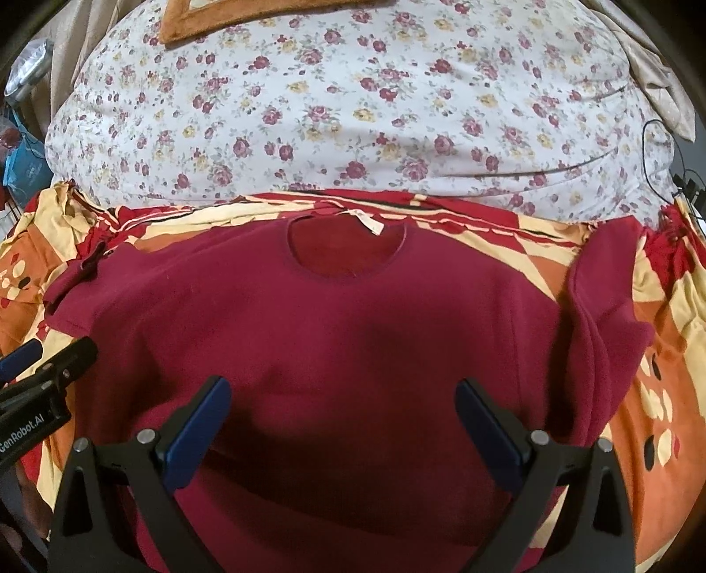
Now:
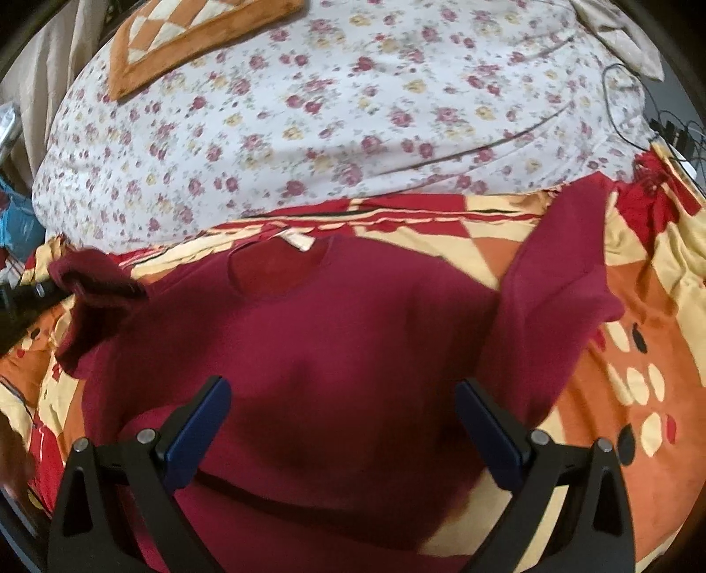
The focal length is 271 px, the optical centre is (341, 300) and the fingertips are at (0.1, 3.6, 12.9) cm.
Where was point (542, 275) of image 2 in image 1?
[589, 299]
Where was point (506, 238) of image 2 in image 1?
[554, 260]
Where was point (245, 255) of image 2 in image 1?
[306, 227]
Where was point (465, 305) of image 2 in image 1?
[540, 313]
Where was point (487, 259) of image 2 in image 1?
[543, 276]
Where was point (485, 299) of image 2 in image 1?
[554, 313]
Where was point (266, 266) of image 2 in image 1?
[330, 242]
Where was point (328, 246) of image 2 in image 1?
[403, 234]
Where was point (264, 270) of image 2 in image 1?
[328, 247]
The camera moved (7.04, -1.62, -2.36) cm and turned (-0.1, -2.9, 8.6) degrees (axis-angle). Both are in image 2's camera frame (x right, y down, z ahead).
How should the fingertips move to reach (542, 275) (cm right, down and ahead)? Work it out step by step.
Match in image 1: (589, 299)
Lens distortion: too large to triangulate
Depth ~ 18.6 cm
Right of the camera ~ 17.3 cm
Down from the camera ~ -2.2 cm
Offset = (right, down, depth) - fingertips = (17.3, -2.2, 18.6) - (0.1, 3.6, 12.9) = (17.2, -5.8, 5.7) cm
Is that point where the fingertips would close? no
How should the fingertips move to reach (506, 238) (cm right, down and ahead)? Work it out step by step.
Match in image 1: (554, 260)
Lens distortion: too large to triangulate
Depth ~ 25.1 cm
Right of the camera ~ 18.0 cm
Down from the camera ~ -6.9 cm
Offset = (right, down, depth) - fingertips = (18.0, -6.9, 25.1) - (0.1, 3.6, 12.9) = (17.9, -10.5, 12.2) cm
Is that point where the fingertips would close? no
